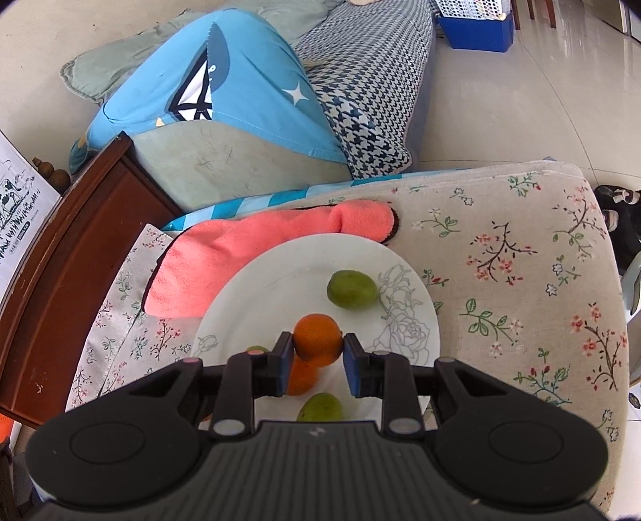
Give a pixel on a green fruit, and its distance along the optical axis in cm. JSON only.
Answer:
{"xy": [352, 290], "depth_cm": 20.0}

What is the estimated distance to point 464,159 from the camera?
2.328ft

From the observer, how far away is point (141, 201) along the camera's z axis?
0.42 m

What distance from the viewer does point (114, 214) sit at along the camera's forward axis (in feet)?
1.25

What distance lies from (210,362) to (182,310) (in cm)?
8.7

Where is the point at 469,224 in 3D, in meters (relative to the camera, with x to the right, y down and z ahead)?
(0.125, -0.037, 0.219)

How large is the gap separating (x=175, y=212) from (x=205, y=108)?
25.4cm

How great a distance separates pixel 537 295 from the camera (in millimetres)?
164

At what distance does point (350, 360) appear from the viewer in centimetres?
10.9

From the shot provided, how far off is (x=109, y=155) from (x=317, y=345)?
0.43m

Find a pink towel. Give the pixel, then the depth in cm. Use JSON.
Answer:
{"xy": [240, 257], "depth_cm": 28.9}

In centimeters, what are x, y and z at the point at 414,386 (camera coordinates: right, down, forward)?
(2.7, 3.2, 7.4)

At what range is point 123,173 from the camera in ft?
1.27

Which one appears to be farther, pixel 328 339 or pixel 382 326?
pixel 382 326

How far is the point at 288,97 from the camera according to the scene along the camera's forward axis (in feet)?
0.86

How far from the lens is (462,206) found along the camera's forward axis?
23.2 cm

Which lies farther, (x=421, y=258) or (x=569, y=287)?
(x=421, y=258)

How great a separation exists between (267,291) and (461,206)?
0.608 feet
